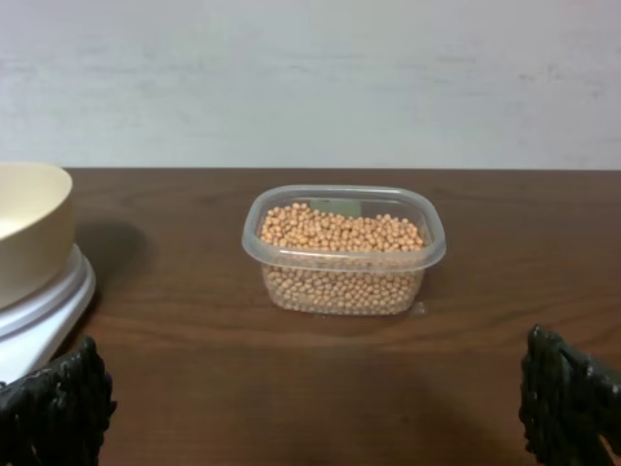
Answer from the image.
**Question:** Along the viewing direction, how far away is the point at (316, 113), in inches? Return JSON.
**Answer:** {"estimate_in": 22.9}

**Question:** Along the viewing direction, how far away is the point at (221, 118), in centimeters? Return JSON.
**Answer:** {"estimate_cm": 58.2}

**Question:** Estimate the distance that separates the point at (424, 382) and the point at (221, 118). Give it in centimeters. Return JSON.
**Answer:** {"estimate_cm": 44.0}

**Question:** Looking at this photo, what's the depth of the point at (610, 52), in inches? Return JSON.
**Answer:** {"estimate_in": 21.6}

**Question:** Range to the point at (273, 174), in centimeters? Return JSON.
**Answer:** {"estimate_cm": 60.1}

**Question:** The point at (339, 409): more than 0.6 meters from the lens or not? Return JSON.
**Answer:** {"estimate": false}

